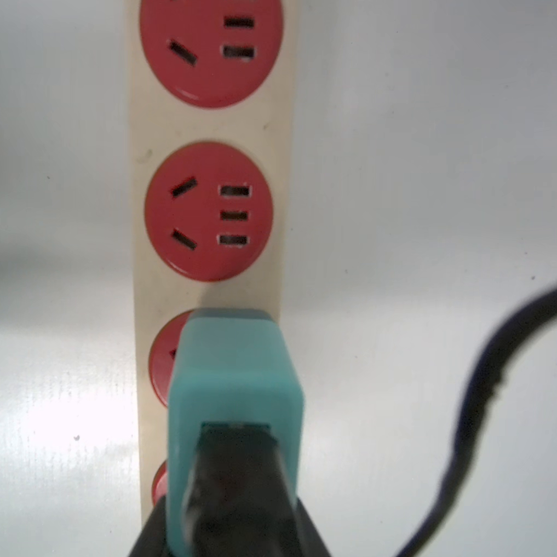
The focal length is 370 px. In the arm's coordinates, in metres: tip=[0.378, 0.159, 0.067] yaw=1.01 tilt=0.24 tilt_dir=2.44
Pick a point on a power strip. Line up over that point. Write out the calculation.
Power strip: pixel (172, 125)
Going straight down, the gripper lands at: (224, 400)
Offset right in the image ≈ -0.015 m
Offset up in the image ≈ 0.093 m
Image right, in the arm's axes = (cos(yaw), sin(yaw)) = (cos(1.01), sin(1.01)) = (0.532, 0.847)
Image up, in the arm's axes = (-sin(yaw), cos(yaw)) = (-0.847, 0.532)
Move = offset right × image right + offset up × image up = -0.015 × (0.532, 0.847) + 0.093 × (-0.847, 0.532) = (-0.087, 0.037) m
Target = tip + move = (0.378, 0.159) + (-0.087, 0.037) = (0.291, 0.196) m
Distance to move = √((-0.087)² + 0.037²) = 0.095 m
Lined up before the move (within 0.02 m)? 0.095 ≥ 0.02, so no
